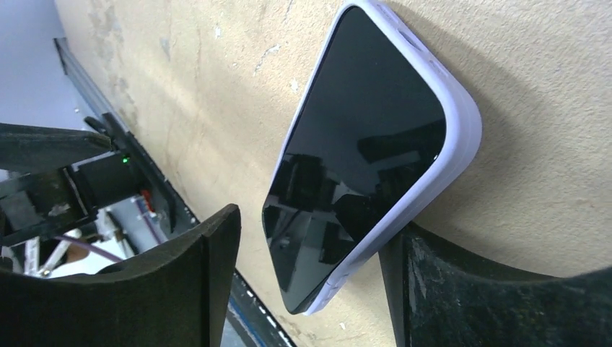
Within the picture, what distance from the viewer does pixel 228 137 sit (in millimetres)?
233

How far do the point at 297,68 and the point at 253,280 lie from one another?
8.72 inches

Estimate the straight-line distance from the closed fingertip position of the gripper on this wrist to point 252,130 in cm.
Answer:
8.2

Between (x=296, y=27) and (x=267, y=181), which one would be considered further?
(x=267, y=181)

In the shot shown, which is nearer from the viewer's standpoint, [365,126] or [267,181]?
[365,126]

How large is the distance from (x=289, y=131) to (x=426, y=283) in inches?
3.76

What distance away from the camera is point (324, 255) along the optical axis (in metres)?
0.141

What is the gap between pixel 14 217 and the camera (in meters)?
0.325

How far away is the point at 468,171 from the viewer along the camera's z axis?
11.4cm

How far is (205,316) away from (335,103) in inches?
3.48

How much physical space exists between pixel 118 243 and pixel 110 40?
66.7 centimetres

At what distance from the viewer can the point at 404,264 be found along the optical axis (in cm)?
10.7

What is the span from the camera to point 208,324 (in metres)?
0.103

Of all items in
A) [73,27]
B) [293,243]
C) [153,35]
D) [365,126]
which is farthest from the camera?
[73,27]

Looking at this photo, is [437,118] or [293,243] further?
[293,243]

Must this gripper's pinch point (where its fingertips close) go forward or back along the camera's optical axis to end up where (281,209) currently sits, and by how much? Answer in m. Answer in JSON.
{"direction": "forward", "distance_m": 0.025}

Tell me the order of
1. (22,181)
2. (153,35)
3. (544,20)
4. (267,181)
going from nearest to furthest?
(544,20) → (267,181) → (153,35) → (22,181)

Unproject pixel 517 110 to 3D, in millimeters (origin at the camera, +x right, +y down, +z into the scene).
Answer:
(63, -21, 95)

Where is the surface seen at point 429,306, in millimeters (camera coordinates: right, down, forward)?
(32, 35, 86)

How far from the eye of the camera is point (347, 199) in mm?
125

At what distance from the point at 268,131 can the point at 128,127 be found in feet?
1.046

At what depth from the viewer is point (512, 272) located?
70mm

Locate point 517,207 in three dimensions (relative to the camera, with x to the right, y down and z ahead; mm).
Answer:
(70, 10, 106)

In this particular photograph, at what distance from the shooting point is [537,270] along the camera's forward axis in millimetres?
109

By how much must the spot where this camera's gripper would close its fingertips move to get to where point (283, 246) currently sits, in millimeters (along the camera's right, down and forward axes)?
(-14, 23, 25)

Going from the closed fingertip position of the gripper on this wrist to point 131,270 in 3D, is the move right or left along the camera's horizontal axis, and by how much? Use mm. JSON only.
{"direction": "left", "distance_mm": 40}

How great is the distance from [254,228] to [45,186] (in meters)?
0.257
